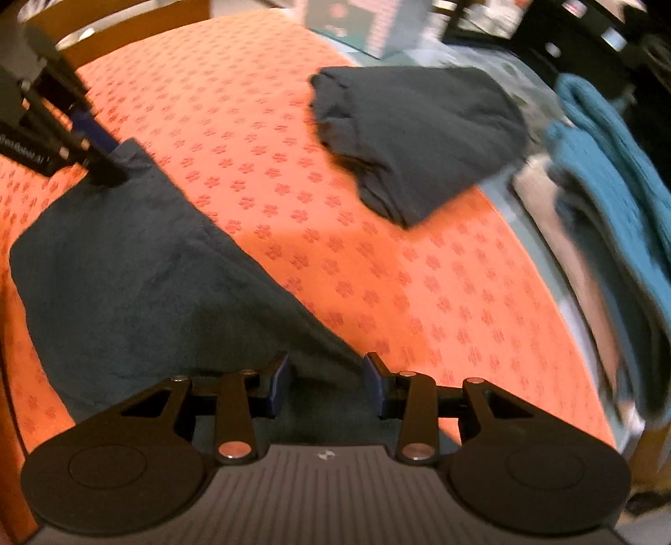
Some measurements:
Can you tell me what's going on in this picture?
A black robot gripper is over a dark grey cloth on an orange patterned surface, with another gripper at the upper left by the cloth's corner and more folded fabric nearby.
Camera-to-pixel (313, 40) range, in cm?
33.3
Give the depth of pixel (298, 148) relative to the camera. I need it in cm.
24.7
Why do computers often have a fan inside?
The fan moves air through the computer to keep its parts from overheating.
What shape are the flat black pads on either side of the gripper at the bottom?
They are rounded, almost like discs.
